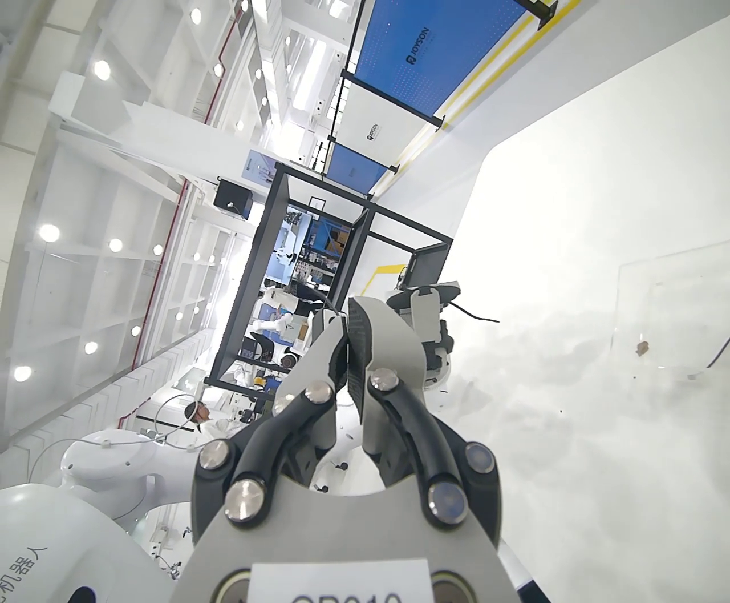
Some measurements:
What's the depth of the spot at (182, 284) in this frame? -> Close to 191.7 in.
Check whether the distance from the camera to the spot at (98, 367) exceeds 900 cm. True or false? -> False
